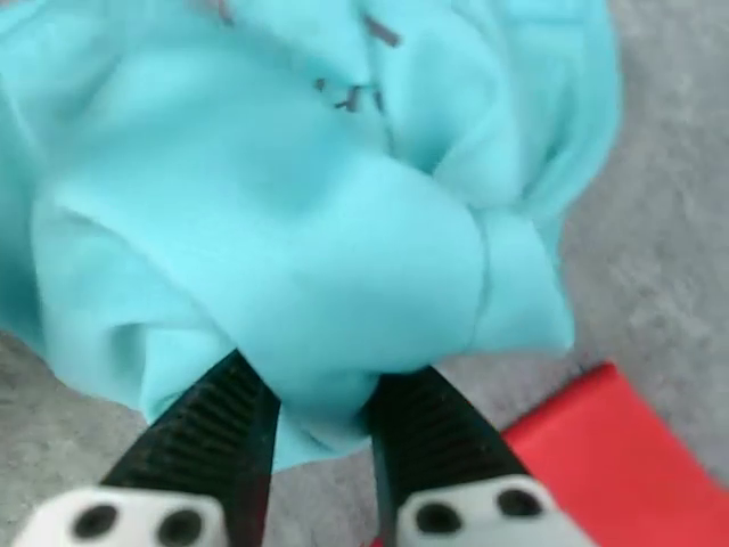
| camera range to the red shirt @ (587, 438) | 0.205 m |
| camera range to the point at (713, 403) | 0.221 m |
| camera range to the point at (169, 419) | 0.095 m |
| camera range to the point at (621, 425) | 0.204 m |
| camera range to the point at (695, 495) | 0.219 m |
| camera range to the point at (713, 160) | 0.183 m |
